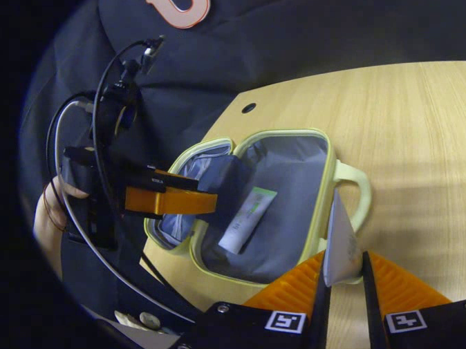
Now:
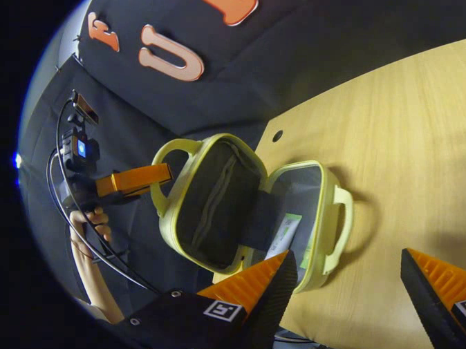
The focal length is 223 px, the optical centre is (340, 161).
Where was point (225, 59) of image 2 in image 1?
[233, 13]
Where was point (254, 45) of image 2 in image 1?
[272, 6]
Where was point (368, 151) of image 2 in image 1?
[363, 135]
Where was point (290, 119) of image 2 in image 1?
[266, 95]
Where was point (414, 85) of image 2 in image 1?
[415, 86]
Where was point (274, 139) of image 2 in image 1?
[244, 111]
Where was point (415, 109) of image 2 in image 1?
[416, 106]
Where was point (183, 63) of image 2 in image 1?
[188, 7]
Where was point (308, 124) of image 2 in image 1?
[288, 103]
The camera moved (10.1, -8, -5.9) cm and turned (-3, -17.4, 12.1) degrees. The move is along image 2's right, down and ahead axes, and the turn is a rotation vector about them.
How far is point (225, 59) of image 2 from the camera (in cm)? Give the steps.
Same point in image 1: (233, 13)
Lens distortion: too large to triangulate
Depth by eye ≈ 55.3 cm
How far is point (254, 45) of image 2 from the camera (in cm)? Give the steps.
Same point in image 1: (272, 6)
Lens distortion: too large to triangulate
Depth by eye ≈ 51.1 cm
